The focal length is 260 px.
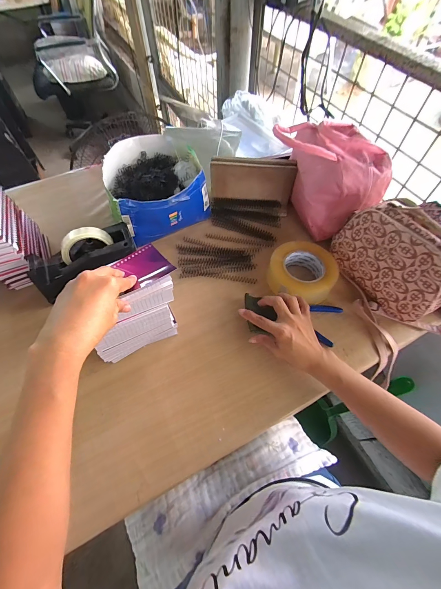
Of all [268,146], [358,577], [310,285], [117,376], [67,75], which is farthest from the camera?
[67,75]

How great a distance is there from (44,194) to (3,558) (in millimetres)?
795

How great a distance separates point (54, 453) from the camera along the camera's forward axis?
0.779 ft

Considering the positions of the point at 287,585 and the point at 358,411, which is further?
the point at 358,411

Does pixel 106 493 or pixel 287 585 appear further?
pixel 106 493

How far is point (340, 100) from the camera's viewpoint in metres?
0.641

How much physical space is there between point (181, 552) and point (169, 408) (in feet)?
0.851

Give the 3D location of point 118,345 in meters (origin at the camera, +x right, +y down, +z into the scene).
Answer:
(-0.175, 0.088, 0.447)

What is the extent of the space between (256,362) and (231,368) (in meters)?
0.046

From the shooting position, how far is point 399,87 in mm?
518

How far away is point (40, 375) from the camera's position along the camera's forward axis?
24.2cm

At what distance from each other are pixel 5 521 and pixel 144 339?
0.281 m

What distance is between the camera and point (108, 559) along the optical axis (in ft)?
3.450

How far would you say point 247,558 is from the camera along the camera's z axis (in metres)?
0.231

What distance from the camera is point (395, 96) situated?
53.1 cm

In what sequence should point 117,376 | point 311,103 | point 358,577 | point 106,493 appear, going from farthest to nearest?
point 311,103, point 117,376, point 106,493, point 358,577

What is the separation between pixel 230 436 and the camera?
423 mm

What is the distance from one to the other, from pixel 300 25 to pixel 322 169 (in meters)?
0.447

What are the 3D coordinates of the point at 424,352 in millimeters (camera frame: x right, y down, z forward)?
(521, 148, 680)

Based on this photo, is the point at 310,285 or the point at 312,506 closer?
the point at 312,506

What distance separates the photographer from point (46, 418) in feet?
0.770

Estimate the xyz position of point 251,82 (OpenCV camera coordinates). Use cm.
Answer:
(10.3, -71.8, 90.2)

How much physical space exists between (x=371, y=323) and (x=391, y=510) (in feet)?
1.152
